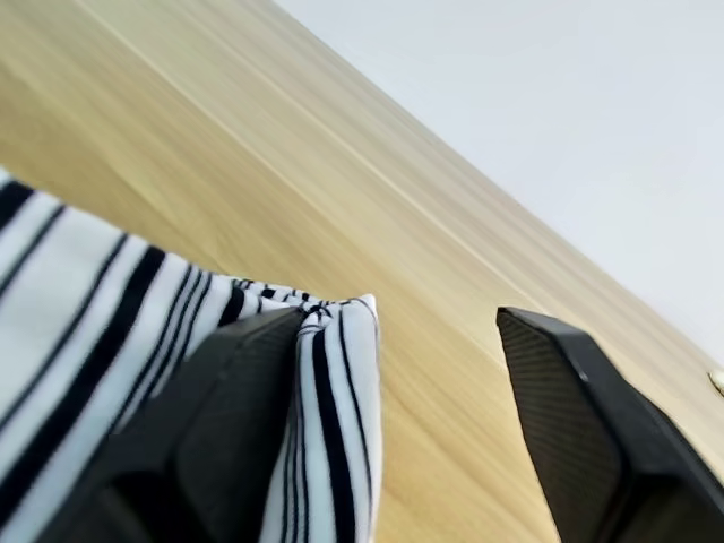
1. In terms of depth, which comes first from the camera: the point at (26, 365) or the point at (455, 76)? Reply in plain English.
The point at (26, 365), I think.
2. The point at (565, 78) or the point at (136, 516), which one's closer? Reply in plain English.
The point at (136, 516).
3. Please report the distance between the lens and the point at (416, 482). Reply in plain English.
Somewhere near 124 millimetres.
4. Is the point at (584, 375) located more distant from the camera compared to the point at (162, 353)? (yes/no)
No
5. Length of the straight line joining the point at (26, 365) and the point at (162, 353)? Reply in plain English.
I get 30 millimetres.
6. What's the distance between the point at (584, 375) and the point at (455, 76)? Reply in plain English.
roughly 509 millimetres
